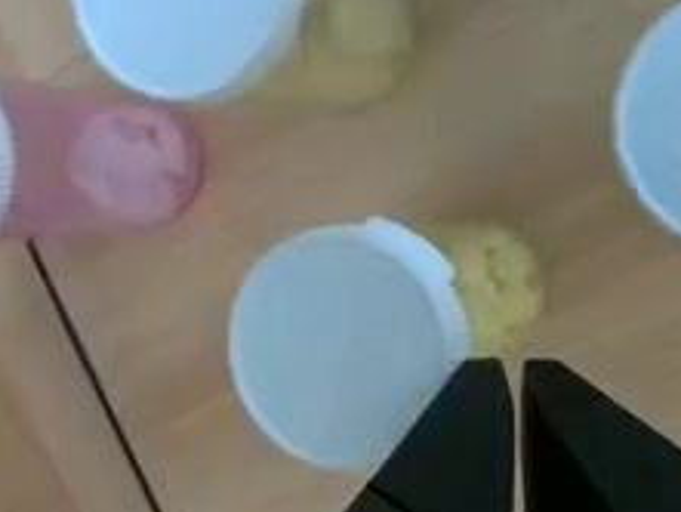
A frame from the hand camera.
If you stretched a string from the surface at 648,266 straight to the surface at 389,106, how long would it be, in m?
roughly 0.050 meters
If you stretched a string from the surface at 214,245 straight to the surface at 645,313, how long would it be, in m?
roughly 0.076 meters
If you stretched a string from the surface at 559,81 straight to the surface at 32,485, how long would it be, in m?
roughly 0.168 meters
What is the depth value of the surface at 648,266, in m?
roughly 0.157 meters
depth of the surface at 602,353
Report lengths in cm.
roughly 16.1 centimeters
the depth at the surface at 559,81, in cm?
roughly 16.0 centimeters
